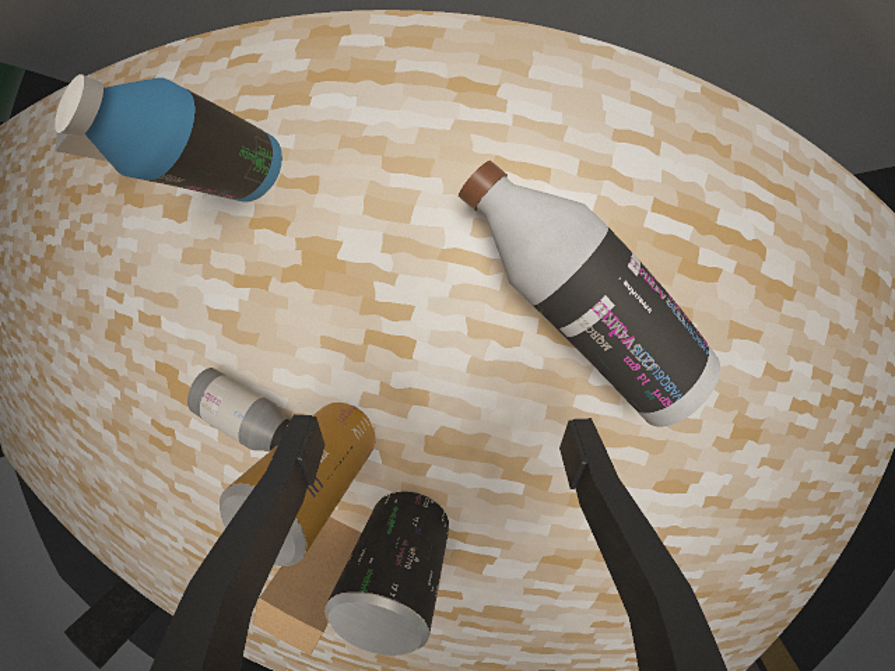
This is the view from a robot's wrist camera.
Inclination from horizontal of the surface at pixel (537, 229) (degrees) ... 29
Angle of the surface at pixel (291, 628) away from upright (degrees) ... 90
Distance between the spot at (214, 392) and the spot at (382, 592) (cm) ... 19.3
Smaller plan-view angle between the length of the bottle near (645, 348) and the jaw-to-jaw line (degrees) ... 41
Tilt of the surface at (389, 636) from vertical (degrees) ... 90
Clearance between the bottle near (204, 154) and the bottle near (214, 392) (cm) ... 14.0
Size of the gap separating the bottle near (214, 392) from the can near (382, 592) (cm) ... 7.9
